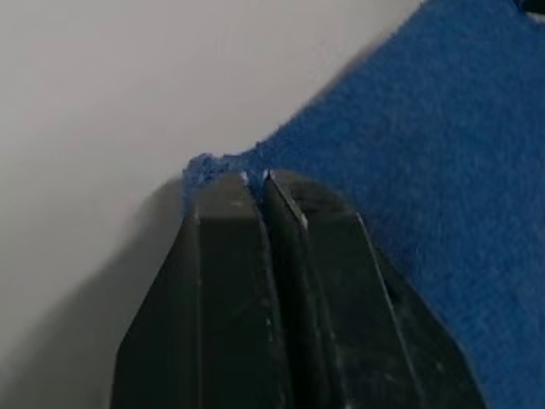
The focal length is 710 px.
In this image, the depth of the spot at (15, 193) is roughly 12.2cm.
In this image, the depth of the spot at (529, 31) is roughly 17.4cm.
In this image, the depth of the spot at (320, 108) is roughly 13.1cm.
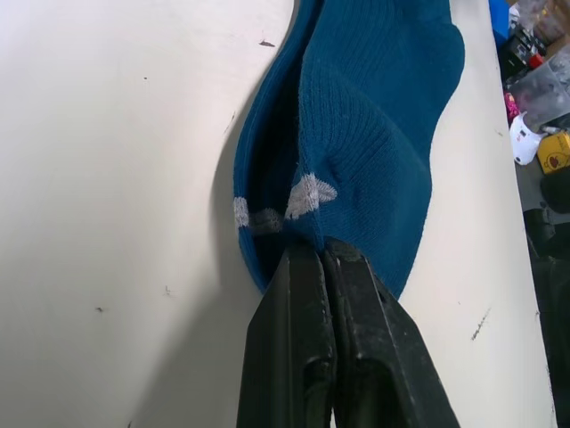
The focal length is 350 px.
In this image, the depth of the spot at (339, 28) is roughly 15.2cm.
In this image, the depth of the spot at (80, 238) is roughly 9.3cm.
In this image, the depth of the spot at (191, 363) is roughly 9.2cm.
